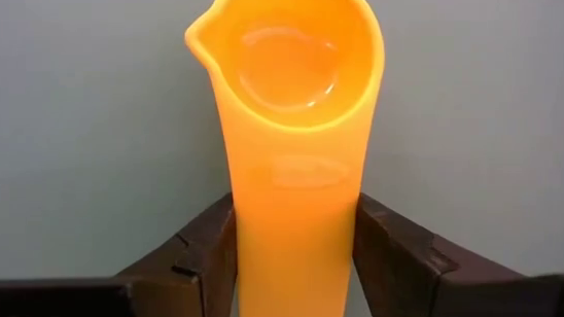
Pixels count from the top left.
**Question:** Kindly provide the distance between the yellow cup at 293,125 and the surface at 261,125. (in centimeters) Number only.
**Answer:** 1.1

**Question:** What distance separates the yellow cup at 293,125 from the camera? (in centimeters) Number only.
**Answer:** 9.4

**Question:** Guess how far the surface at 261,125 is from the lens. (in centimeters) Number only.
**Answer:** 8.8

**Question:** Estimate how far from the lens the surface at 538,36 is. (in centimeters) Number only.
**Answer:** 14.1

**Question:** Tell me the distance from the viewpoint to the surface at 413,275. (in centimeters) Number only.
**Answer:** 6.8

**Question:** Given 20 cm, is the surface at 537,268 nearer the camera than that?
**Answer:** Yes.

